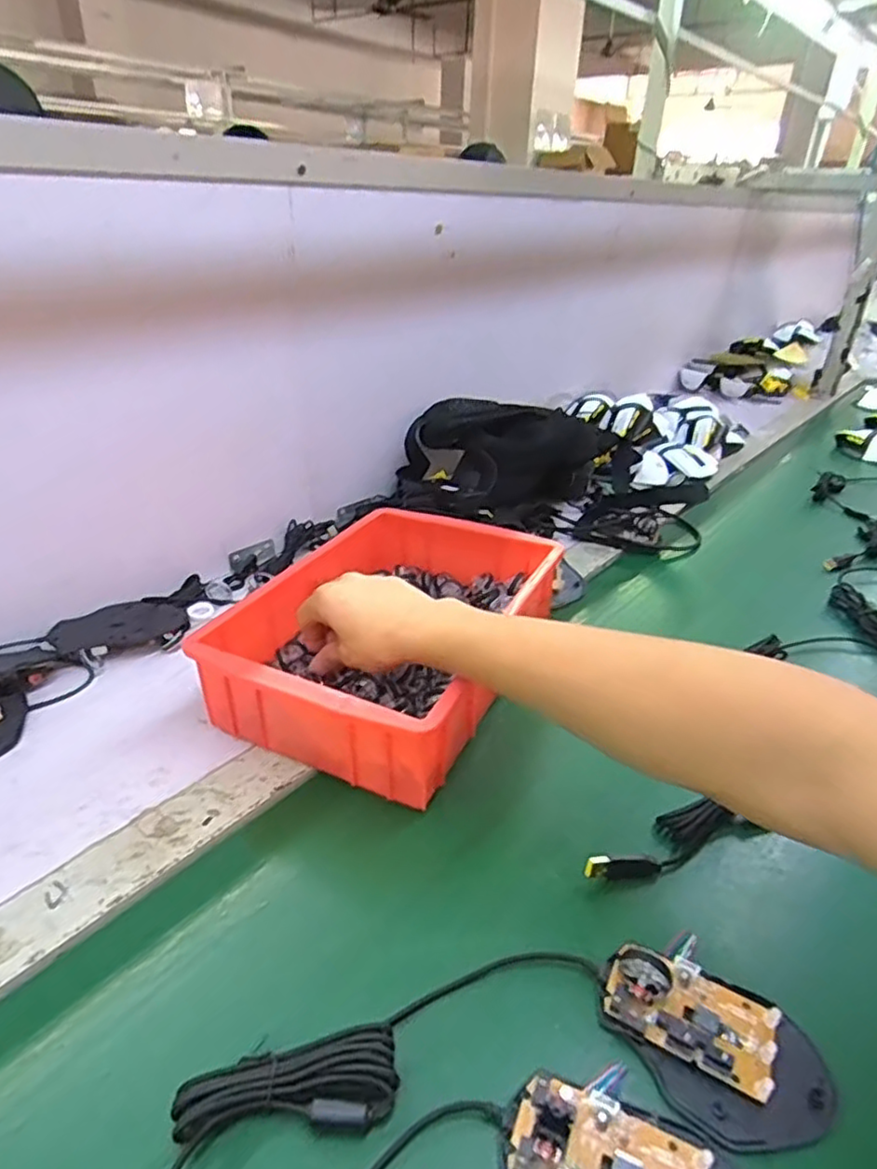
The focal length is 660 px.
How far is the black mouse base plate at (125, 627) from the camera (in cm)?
61.0
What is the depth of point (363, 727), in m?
0.52
